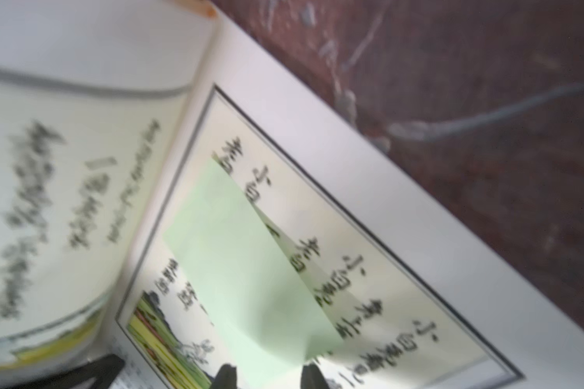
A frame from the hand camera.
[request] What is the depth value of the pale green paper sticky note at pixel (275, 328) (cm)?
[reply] 11.1
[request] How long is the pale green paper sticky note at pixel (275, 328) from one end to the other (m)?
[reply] 0.082
